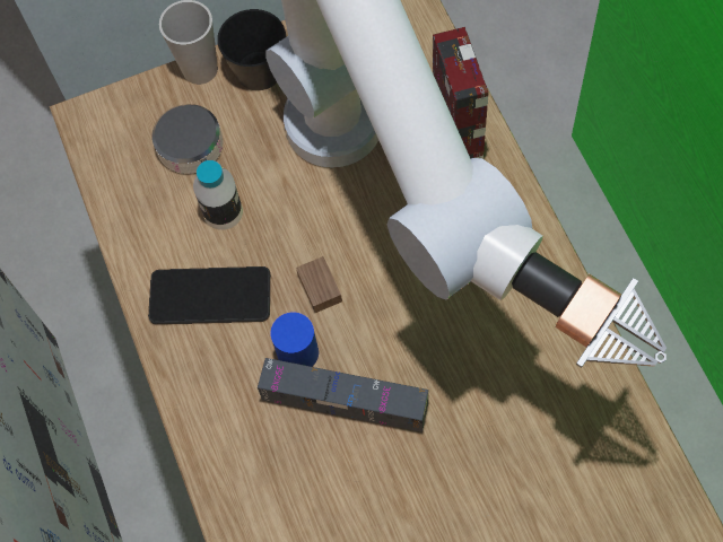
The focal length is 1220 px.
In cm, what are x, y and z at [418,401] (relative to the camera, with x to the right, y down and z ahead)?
(6.3, 14.4, 135.5)

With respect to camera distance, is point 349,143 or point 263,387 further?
point 349,143

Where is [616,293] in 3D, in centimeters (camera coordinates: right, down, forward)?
(23.2, 2.0, 111.4)

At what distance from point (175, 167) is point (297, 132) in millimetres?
158

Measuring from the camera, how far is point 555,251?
4.823ft

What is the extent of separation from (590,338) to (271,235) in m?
0.514

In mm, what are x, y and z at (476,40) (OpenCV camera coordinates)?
(225, -454, 2403)

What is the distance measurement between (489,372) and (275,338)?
0.826 feet

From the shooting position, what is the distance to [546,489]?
1355mm

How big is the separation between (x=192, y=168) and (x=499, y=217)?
53.2cm

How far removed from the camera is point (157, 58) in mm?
2130

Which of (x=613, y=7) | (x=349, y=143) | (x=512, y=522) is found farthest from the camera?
(x=613, y=7)

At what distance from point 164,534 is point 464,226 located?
112.7 cm

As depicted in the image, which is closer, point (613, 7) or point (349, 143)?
point (349, 143)

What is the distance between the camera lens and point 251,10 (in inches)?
60.73

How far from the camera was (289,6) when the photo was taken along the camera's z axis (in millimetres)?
1284

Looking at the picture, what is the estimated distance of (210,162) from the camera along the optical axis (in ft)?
4.669

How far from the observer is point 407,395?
4.455ft

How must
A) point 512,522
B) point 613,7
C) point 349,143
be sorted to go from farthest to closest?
point 613,7, point 349,143, point 512,522

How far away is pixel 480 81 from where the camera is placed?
4.516 ft

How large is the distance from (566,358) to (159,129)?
572mm

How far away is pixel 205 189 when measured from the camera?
1428 millimetres
